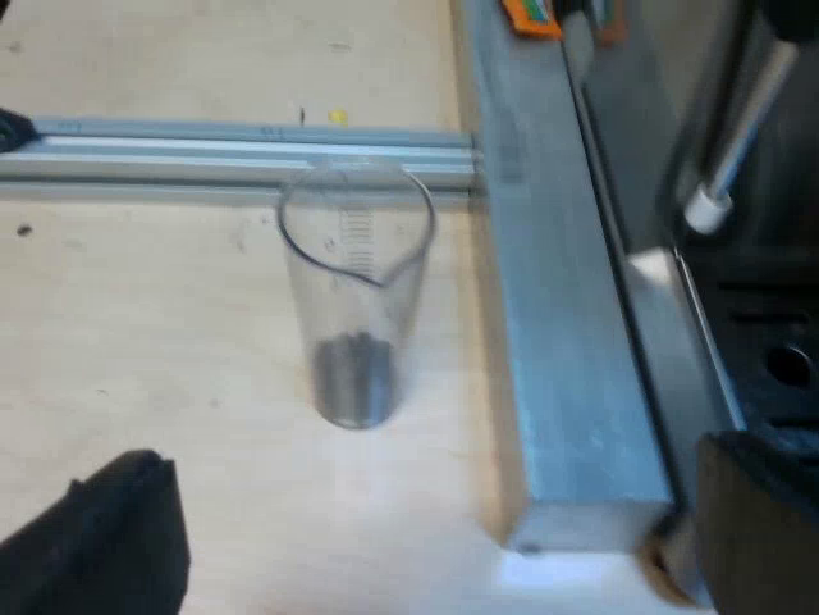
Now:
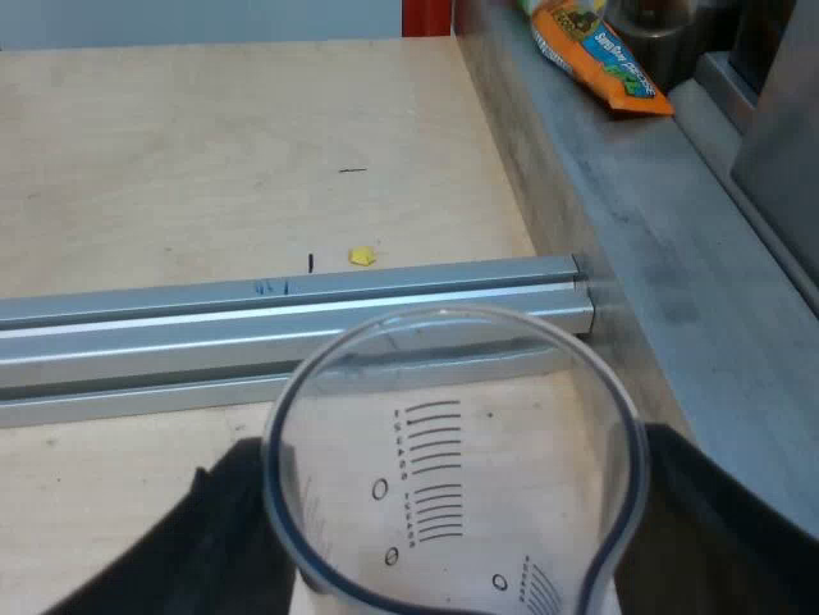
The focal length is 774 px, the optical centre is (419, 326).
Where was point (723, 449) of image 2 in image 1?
[507, 252]
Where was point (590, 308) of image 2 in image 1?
[472, 171]
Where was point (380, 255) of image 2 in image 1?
[350, 116]
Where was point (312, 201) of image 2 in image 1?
[308, 69]
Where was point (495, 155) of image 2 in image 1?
[449, 46]
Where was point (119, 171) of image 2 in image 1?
[170, 29]
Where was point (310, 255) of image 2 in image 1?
[302, 109]
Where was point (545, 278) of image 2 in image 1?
[449, 145]
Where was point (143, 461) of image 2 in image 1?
[185, 232]
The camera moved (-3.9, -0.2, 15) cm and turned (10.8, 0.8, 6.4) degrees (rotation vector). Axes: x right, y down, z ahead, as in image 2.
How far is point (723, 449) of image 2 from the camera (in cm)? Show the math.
In image 1: (507, 252)
Lens distortion: small
With the camera's turn undone = (507, 252) rotated by (-10.8, -0.8, -6.4) degrees = (495, 389)
Disparity in x = 495 - 723 = -228 px
Pixels from centre = 495 - 419 = 76 px
Depth = (focal length * move right - pixels from centre * move ahead) / disparity = (774 * (-3.9) - 76 * 15) / (-228) = (-3018.6 - 1140) / (-228) = -4158.6 / (-228) = 18.2 cm
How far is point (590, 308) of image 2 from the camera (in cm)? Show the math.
In image 1: (472, 171)
Lens distortion: small
With the camera's turn undone = (472, 171) rotated by (-10.8, -0.8, -6.4) degrees = (451, 314)
Disparity in x = 451 - 590 = -139 px
Pixels from centre = 451 - 419 = 32 px
Depth = (focal length * move right - pixels from centre * move ahead) / disparity = (774 * (-3.9) - 32 * 15) / (-139) = (-3018.6 - 480) / (-139) = -3498.6 / (-139) = 25.2 cm
